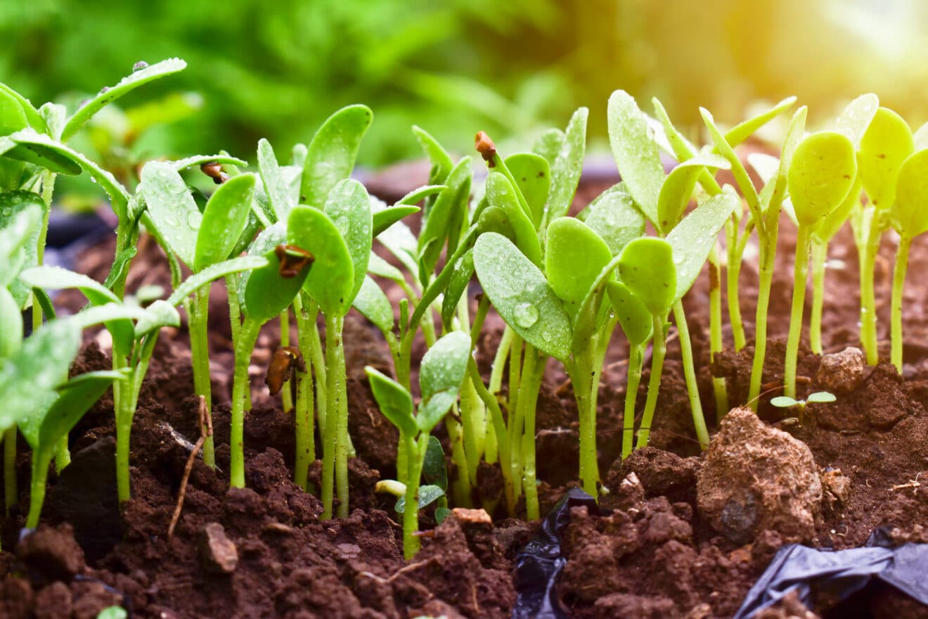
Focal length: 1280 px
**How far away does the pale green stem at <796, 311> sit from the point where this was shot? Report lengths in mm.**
I'd estimate 300 mm.

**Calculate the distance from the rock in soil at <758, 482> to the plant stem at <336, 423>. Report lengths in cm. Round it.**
~9 cm

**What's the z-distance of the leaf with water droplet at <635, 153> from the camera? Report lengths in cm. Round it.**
Somewhere near 30 cm.

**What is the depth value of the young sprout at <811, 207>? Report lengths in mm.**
I'd estimate 284 mm.

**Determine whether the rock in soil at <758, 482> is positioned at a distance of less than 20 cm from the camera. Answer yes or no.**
No

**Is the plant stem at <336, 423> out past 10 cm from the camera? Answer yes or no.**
Yes

